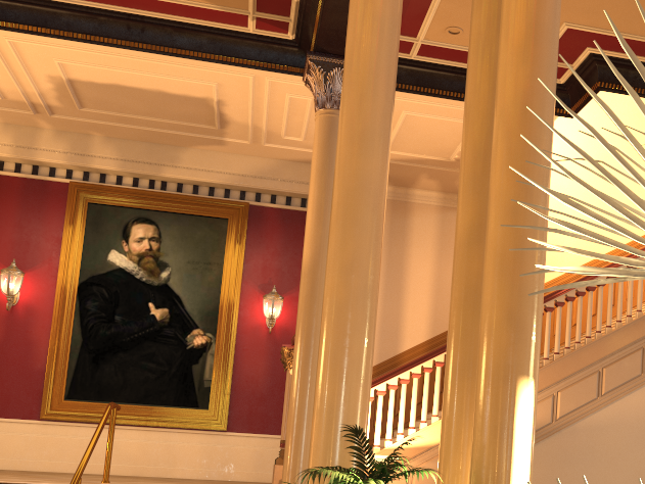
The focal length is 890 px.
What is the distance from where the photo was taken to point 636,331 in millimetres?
10357

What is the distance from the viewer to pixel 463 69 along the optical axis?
32.1 ft

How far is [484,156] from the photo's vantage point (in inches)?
230

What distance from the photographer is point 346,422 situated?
537 centimetres

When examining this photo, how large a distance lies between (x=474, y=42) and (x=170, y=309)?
8.41m

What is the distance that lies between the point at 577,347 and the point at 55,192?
792 cm

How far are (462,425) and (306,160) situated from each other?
8673 mm

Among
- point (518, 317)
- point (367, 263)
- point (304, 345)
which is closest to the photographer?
point (518, 317)

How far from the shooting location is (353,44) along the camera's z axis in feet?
19.7

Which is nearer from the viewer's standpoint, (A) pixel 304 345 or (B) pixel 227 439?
(A) pixel 304 345

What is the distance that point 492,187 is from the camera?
5.07 metres

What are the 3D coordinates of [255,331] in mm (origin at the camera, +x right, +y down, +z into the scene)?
(-975, 1348, 13578)

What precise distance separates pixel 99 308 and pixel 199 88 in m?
3.82

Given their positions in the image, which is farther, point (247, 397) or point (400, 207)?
point (400, 207)

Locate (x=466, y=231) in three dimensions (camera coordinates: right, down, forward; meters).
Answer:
(0.94, -0.08, 5.78)

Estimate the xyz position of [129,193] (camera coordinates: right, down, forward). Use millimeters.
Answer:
(-2777, -665, 13833)

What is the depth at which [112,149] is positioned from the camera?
13612 millimetres

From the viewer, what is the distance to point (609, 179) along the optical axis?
19.1 inches

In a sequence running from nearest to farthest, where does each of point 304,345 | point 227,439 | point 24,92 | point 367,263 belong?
point 367,263 → point 304,345 → point 24,92 → point 227,439

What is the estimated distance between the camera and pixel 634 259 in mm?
482

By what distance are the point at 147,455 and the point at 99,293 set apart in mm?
2455

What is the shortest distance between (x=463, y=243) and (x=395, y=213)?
342 inches

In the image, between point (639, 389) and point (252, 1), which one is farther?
point (639, 389)
